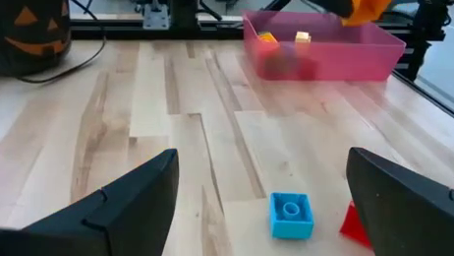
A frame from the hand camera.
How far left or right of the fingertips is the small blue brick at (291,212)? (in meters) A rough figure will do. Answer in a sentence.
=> The TCP must translate sideways to align with the small blue brick at (291,212), by 0.04 meters right.
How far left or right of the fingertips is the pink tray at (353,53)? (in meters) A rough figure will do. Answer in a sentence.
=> The TCP must translate sideways to align with the pink tray at (353,53), by 0.18 meters right.
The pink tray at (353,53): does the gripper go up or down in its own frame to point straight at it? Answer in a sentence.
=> For pointing at the pink tray at (353,53), the required vertical shift in the gripper frame is down.
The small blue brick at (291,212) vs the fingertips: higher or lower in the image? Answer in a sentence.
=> The small blue brick at (291,212) is lower in the image.
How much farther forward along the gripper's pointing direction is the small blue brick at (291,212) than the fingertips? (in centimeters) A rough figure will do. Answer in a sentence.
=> The approach-axis offset between the TCP and the small blue brick at (291,212) is 12 centimeters.
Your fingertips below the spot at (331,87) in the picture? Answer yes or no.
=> Yes.
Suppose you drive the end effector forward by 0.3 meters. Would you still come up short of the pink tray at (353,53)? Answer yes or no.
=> Yes
